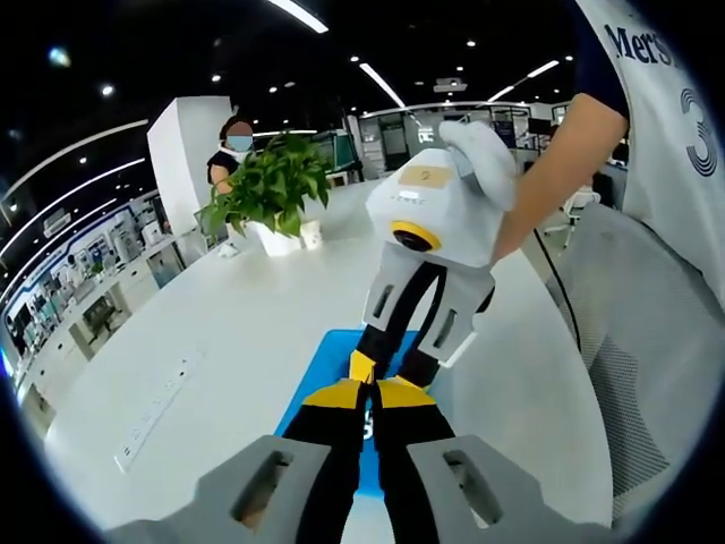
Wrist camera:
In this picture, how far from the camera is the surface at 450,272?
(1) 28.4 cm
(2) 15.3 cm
2
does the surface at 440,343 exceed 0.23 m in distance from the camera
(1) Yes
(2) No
2
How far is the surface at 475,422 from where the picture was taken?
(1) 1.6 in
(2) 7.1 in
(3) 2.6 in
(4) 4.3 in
2
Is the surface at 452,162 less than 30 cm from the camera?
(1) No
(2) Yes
2
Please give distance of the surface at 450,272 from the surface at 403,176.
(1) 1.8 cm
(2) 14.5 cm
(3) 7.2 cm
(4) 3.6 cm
3
